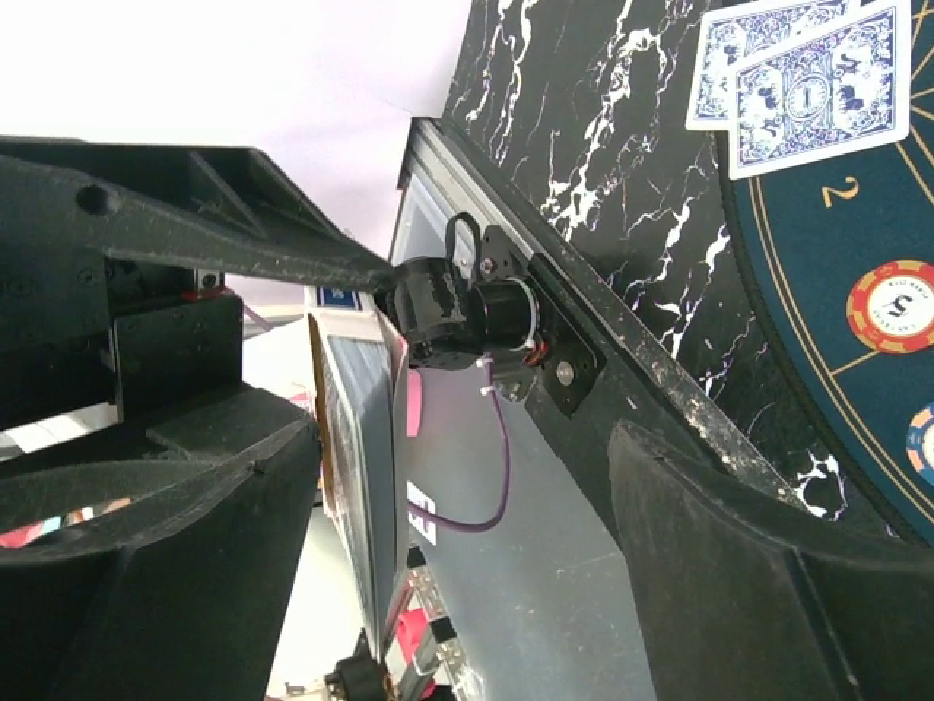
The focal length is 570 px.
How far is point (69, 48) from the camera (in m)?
0.501
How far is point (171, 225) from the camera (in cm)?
15.6
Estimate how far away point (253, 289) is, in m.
0.747
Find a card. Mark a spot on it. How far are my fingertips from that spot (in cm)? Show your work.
Where the fingertips would meet: pixel (462, 432), depth ~ 14.9 cm
Card: pixel (822, 95), depth ~ 27.7 cm
Forward = object depth - fingertip depth = 27.7 - 14.9 = 12.8 cm
Right of the fingertips ~ 17.5 cm
Down from the fingertips ~ -14.7 cm
Distance = sqrt(forward**2 + right**2 + down**2) = sqrt(12.8**2 + 17.5**2 + (-14.7)**2) = 26.2 cm
